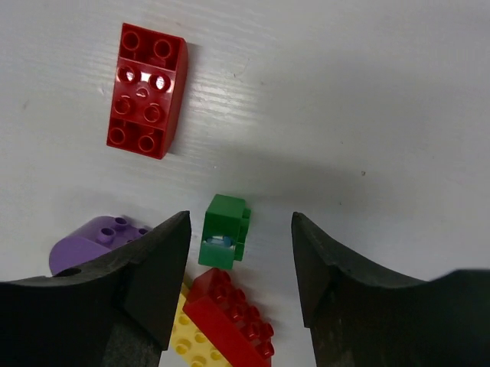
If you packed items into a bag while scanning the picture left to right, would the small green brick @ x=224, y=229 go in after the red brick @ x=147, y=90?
Yes
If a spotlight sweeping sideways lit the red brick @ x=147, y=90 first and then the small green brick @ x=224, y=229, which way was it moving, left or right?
Right
